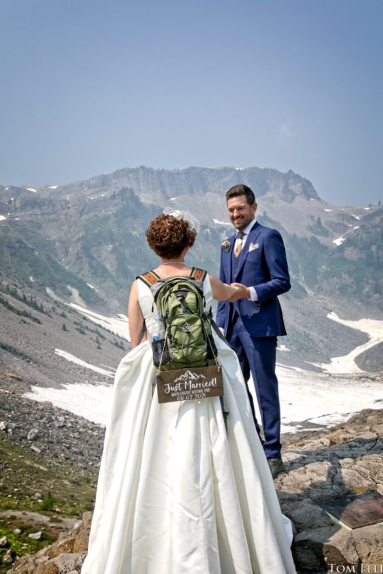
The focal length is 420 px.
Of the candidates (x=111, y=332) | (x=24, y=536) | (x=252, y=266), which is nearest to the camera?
(x=252, y=266)

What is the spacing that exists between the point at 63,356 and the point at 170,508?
105 feet

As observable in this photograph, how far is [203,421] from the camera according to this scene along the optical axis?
9.32ft

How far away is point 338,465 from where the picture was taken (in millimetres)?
4946

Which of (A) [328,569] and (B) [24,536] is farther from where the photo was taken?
(B) [24,536]

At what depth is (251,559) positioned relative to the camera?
2.82 m

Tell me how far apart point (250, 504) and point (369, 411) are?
33.9ft

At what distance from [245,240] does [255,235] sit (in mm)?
142

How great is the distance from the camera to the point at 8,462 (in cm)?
845

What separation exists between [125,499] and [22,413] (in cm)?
1177

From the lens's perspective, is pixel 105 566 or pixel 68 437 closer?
pixel 105 566

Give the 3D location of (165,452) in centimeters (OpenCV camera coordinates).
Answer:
(-18, 115, 284)

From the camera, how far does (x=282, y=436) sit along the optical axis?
2259 centimetres

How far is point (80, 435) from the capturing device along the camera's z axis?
43.0ft

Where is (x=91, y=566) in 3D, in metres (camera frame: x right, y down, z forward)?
(-0.72, 2.01, 2.93)

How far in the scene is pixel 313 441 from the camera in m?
6.69

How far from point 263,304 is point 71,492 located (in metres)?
6.30

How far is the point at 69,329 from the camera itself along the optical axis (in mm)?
47409

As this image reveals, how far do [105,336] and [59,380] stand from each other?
102 feet

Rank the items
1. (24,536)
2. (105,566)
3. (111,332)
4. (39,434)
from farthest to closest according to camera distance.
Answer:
(111,332)
(39,434)
(24,536)
(105,566)

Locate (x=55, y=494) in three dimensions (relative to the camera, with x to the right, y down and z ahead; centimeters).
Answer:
(-254, 386, 766)

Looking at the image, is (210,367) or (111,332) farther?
(111,332)

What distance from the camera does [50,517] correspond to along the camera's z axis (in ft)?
20.9
